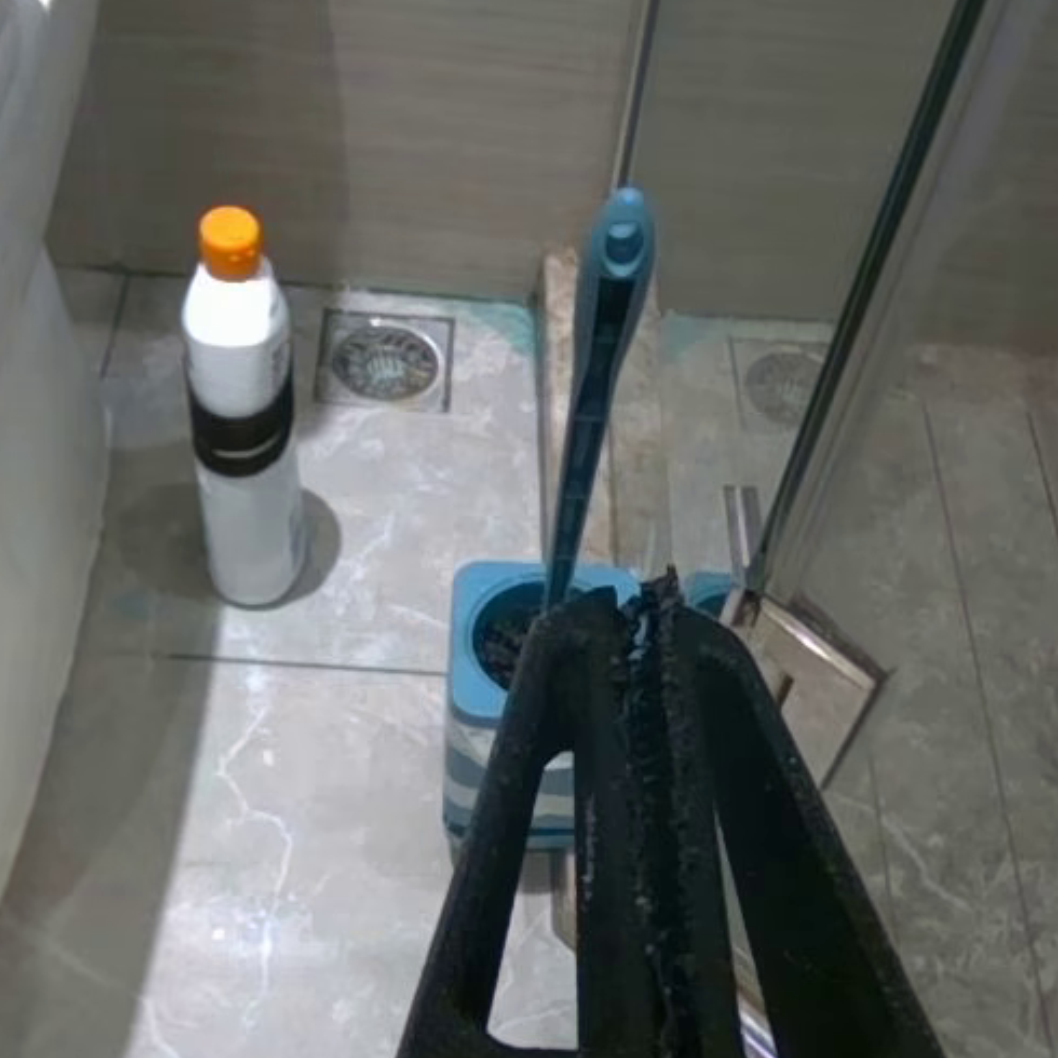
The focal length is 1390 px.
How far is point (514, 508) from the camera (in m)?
0.963
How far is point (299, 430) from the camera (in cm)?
97.5
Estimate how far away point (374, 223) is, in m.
1.012
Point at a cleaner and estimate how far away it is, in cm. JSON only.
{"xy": [242, 417], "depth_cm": 75.8}
